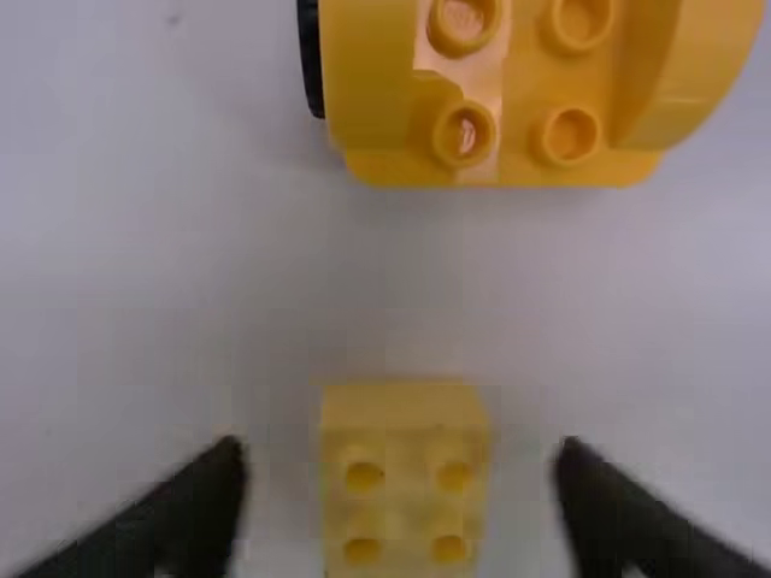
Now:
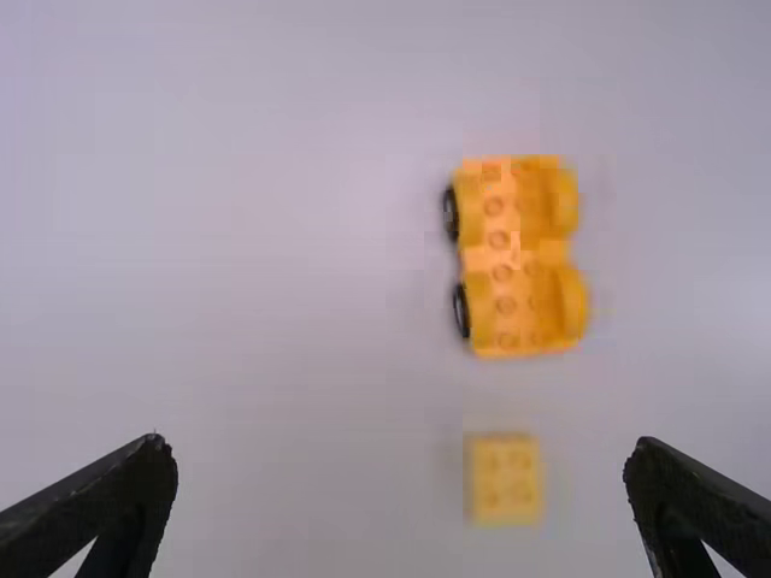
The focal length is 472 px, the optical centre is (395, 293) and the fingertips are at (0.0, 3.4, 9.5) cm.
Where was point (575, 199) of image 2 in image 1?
out of view
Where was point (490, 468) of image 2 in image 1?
[356, 475]
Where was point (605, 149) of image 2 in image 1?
out of view
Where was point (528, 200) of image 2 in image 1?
out of view
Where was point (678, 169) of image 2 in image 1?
out of view
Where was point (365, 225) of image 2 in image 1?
out of view
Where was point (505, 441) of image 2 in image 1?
[412, 394]
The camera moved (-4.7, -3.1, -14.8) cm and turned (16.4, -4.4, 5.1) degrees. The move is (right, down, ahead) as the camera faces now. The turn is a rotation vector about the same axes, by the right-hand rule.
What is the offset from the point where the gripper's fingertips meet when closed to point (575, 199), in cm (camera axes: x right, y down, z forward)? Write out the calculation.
Same point in image 1: out of view, so can't triangulate
Estimated depth ≈ 21.4 cm
Right of the camera = (x - centre x) · depth / focal length = (575 - 395) · 21.4 / 472 = 8.2 cm
Down from the camera = (y - centre y) · depth / focal length = (199 - 293) · 21.4 / 472 = -4.3 cm
From the fingertips = (right, down, depth) - fingertips = (8.2, -4.3, 21.4) - (0.0, 3.4, 9.5) = (8.2, -7.7, 11.9) cm
Between the fingers? no
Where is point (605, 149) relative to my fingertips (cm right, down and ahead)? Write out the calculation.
Same point in image 1: out of view, so can't triangulate
Estimated depth ≈ 24.4 cm
Right of the camera = (x - centre x) · depth / focal length = (605 - 395) · 24.4 / 472 = 10.9 cm
Down from the camera = (y - centre y) · depth / focal length = (149 - 293) · 24.4 / 472 = -7.4 cm
From the fingertips = (right, down, depth) - fingertips = (10.9, -7.4, 24.4) - (0.0, 3.4, 9.5) = (10.9, -10.8, 14.9) cm
Between the fingers? no
